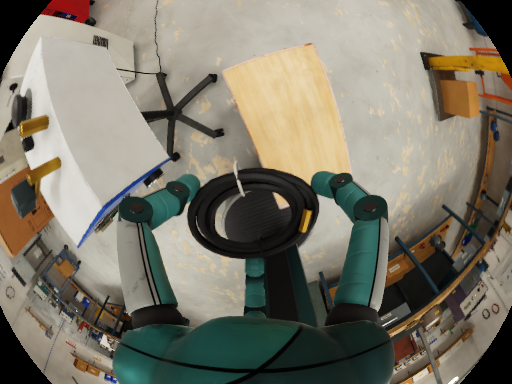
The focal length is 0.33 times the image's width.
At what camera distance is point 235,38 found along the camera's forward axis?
0.664 metres

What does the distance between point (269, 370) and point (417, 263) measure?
1.942m

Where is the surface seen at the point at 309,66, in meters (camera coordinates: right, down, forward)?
(0.146, -0.343, 0.356)

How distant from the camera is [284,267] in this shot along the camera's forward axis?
729 mm

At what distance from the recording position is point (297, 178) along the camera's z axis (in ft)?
0.384

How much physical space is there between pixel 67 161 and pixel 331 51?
121.0 cm

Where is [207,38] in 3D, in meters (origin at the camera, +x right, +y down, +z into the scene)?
(-0.278, -0.879, 0.653)

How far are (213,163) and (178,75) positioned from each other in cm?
59.9

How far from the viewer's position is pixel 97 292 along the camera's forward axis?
2.282 m

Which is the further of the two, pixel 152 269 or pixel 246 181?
pixel 246 181

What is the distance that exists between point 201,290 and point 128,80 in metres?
2.096

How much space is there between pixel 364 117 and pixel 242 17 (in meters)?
0.977

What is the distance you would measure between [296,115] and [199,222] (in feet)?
1.333

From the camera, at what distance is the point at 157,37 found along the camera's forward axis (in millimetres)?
604

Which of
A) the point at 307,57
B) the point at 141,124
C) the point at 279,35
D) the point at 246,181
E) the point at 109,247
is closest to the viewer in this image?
the point at 246,181

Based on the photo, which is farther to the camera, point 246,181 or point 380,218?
point 246,181

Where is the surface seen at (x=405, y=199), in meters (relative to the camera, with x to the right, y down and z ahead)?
(1.413, 0.071, 1.153)

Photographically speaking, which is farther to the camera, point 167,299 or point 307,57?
point 307,57

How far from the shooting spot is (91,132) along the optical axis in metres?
0.177

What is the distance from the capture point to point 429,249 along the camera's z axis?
125.7cm

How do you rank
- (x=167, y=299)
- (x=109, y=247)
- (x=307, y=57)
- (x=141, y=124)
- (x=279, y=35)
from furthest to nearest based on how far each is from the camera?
(x=109, y=247), (x=279, y=35), (x=307, y=57), (x=141, y=124), (x=167, y=299)

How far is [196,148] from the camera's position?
96.0 centimetres

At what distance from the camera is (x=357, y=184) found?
88mm
